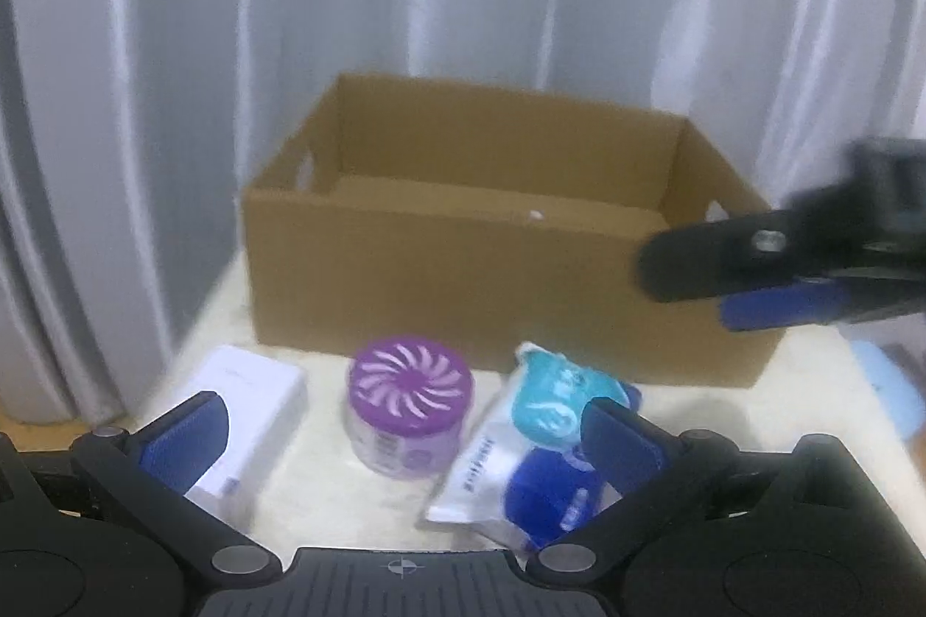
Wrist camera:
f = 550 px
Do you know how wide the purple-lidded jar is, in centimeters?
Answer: 5.2 cm
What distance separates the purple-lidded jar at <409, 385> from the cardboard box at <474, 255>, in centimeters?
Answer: 7.4 cm
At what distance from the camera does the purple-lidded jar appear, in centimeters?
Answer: 24.6 cm
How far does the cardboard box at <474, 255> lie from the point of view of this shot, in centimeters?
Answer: 27.6 cm
